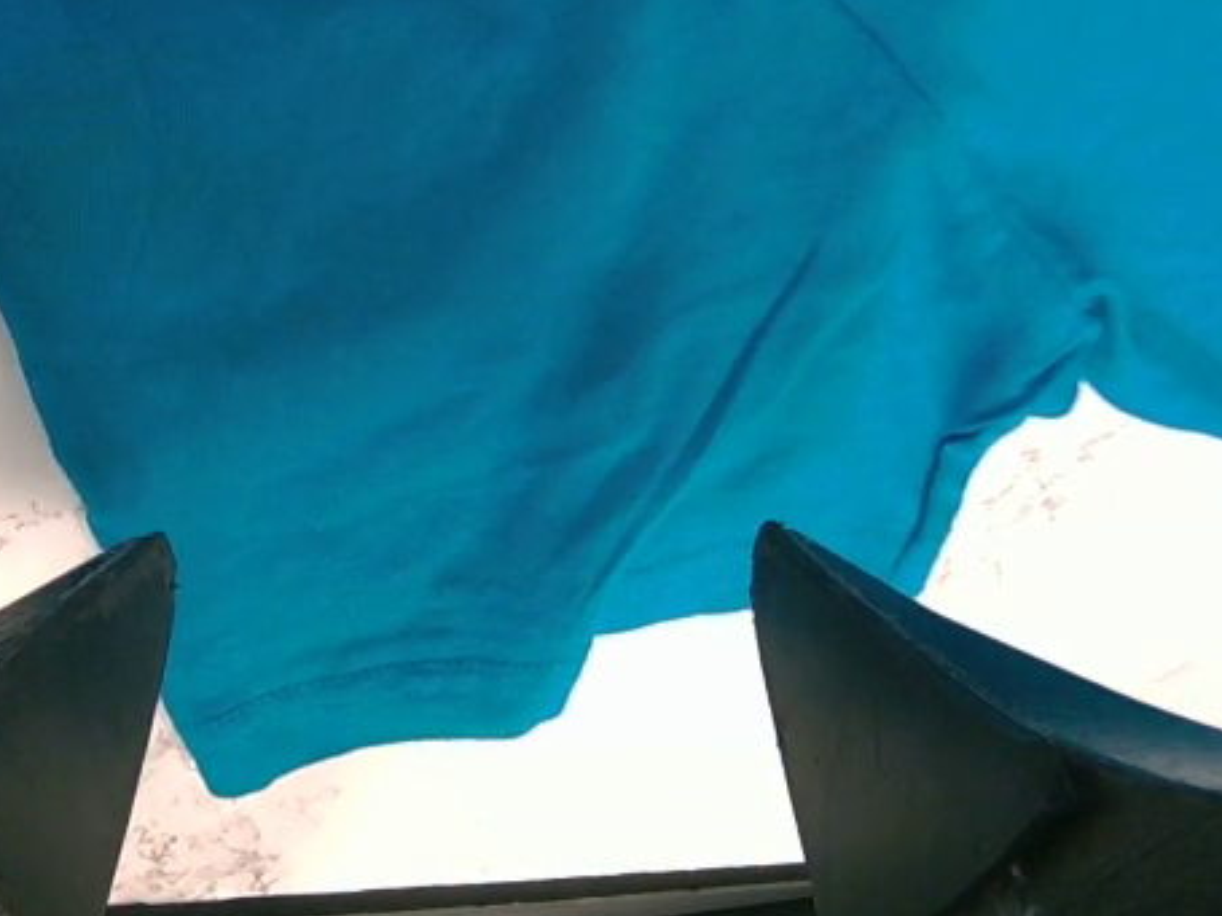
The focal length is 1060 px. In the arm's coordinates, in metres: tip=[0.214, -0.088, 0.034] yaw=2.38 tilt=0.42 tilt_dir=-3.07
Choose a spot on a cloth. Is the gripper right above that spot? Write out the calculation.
Cloth: at (498, 194)
Spot straight below the gripper: (408, 450)
Error right in the picture ≈ 0.014 m
Error up in the picture ≈ 0.043 m
Picture right, in the arm's axes = (cos(yaw), sin(yaw)) = (cos(2.38), sin(2.38)) = (-0.724, 0.690)
Picture up, in the arm's axes = (-sin(yaw), cos(yaw)) = (-0.690, -0.724)
Move = error right × picture right + error up × picture up = 0.014 × (-0.724, 0.690) + 0.043 × (-0.690, -0.724) = (-0.040, -0.021) m
Goal = tip + move = (0.214, -0.088) + (-0.040, -0.021) = (0.174, -0.109) m
Length of the move = √((-0.040)² + (-0.021)²) = 0.045 m
Lined up (within 0.02 m)? 0.045 ≥ 0.02, so no
